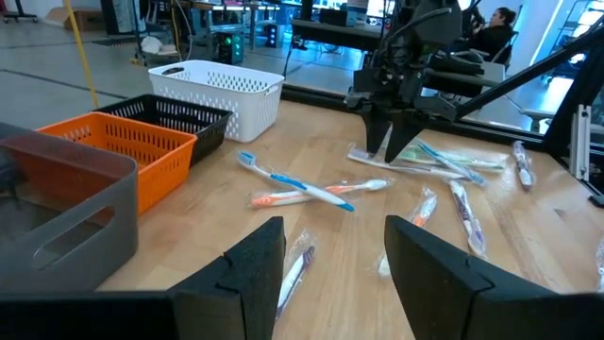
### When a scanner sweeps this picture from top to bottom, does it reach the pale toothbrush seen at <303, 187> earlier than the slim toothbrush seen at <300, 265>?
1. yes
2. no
1

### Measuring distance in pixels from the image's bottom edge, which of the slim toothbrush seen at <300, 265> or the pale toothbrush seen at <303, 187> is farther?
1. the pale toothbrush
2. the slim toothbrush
1

